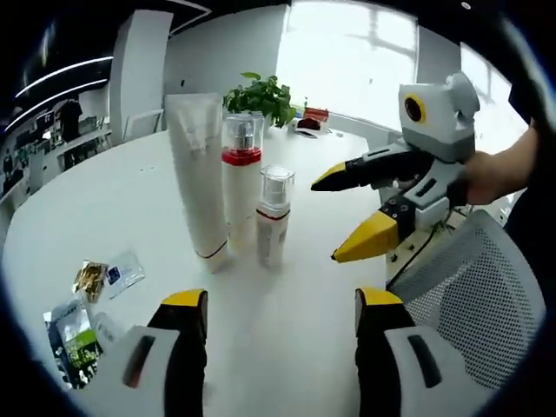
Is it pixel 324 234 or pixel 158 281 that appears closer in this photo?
pixel 158 281

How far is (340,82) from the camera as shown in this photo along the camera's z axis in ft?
6.02

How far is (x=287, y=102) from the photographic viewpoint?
32.26 inches

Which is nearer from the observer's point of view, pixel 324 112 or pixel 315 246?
pixel 315 246

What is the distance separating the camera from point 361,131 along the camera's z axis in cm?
202.0

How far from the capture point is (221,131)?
0.16 metres

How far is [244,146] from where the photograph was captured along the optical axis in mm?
175

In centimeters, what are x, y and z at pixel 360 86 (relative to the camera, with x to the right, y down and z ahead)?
(97.1, -151.8, 177.6)

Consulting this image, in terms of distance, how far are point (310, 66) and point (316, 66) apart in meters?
0.08

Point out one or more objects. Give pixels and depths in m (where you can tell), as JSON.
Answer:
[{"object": "table", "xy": [295, 321], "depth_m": 0.165}, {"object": "window", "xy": [347, 61]}]

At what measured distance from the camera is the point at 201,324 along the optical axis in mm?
74

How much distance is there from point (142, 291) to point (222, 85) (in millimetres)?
2975

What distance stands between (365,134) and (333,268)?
2270 millimetres

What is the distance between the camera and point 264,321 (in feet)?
0.53

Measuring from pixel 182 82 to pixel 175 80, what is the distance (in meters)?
0.21

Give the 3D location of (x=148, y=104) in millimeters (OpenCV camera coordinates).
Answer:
(-2007, -1555, 1885)

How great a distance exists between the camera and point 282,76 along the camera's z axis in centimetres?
203.1

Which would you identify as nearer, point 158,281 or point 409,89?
point 409,89
